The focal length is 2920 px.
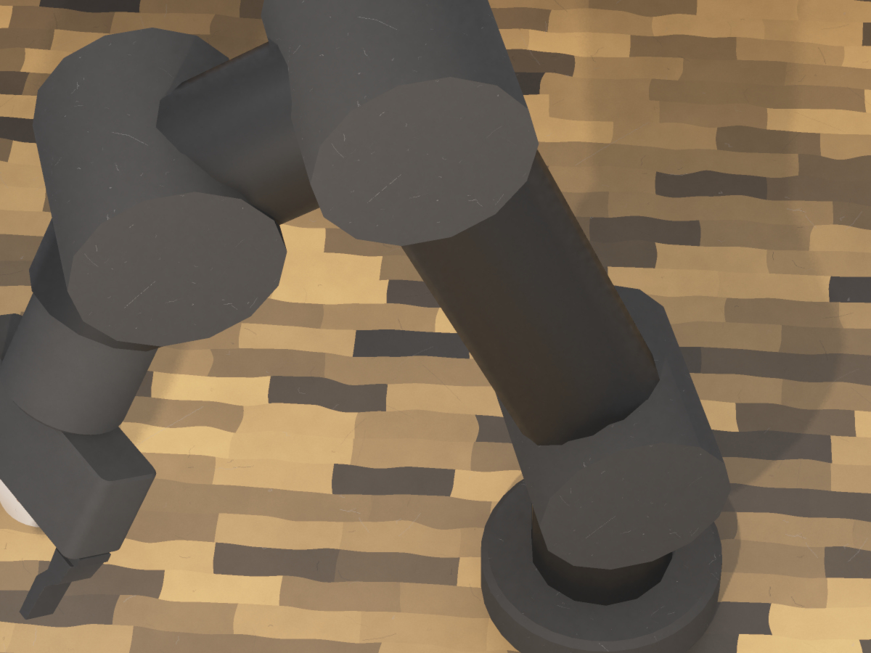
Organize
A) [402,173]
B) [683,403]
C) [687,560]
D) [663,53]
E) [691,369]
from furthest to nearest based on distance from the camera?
[663,53], [691,369], [687,560], [683,403], [402,173]

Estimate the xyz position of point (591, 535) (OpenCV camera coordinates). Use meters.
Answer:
(0.083, 0.111, 1.545)

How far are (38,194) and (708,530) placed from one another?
0.514 metres

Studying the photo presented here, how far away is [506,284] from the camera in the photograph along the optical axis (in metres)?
1.403

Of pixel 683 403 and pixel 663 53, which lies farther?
pixel 663 53

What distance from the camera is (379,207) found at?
131.8cm

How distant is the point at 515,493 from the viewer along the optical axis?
168.1 cm

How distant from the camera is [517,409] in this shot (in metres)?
1.502

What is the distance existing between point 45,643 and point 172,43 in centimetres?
41.7

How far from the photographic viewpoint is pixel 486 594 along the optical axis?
165.5cm

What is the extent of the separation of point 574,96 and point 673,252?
0.153 meters

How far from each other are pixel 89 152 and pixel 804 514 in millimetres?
547

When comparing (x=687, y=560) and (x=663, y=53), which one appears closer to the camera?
(x=687, y=560)

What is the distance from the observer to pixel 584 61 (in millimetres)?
1965

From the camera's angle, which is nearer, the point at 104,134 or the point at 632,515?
the point at 104,134

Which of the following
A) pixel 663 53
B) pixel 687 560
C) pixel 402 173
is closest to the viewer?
pixel 402 173

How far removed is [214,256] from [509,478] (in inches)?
16.11

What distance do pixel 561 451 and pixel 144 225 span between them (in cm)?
28.5

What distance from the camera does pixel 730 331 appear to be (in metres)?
1.805

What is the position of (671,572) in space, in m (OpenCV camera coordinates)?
(0.133, 0.139, 1.642)

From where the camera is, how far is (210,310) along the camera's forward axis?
1399mm

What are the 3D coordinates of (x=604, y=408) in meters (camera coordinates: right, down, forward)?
(0.087, 0.042, 1.497)

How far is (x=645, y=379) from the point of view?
1516mm
